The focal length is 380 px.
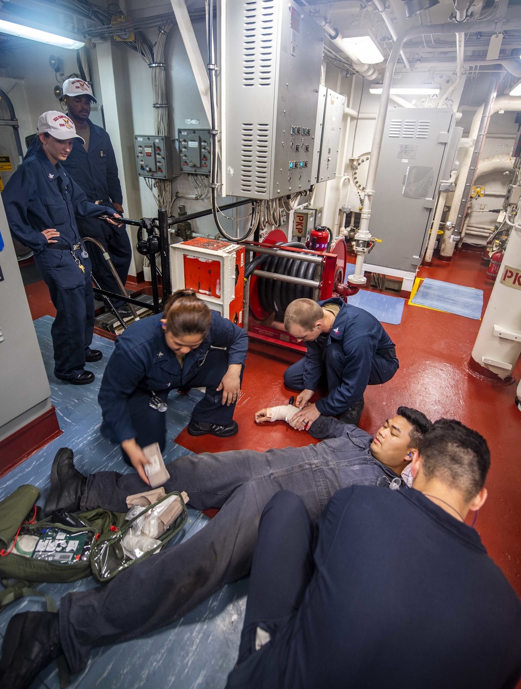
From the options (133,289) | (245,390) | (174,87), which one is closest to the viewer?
(245,390)

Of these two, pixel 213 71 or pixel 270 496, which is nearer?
pixel 270 496

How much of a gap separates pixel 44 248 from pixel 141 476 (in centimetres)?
181

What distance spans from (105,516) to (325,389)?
203 cm

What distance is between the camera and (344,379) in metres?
2.60

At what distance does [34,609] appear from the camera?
5.28 feet

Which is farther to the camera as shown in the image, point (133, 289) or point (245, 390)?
point (133, 289)

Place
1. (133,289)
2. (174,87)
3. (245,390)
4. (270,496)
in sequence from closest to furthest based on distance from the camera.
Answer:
1. (270,496)
2. (245,390)
3. (174,87)
4. (133,289)

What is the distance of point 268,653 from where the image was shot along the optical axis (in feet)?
3.42

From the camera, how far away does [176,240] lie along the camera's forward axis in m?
4.85

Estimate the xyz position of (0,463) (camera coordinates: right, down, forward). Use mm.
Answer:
(-1543, 708, 2216)

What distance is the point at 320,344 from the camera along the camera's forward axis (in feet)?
9.38

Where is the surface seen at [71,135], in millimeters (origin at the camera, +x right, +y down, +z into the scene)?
(-1291, -1424, 2575)

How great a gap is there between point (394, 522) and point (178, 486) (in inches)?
50.0

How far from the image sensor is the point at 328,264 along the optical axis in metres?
3.25

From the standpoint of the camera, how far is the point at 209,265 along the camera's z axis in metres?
2.94

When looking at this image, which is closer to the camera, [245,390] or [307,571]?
[307,571]

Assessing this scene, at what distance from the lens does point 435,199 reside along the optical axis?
203 inches

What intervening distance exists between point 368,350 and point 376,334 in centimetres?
23

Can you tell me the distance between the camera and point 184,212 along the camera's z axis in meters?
4.63

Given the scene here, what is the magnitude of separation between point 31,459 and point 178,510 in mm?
1123

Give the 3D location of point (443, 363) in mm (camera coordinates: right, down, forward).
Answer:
(1850, 194, 3855)

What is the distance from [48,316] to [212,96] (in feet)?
9.18
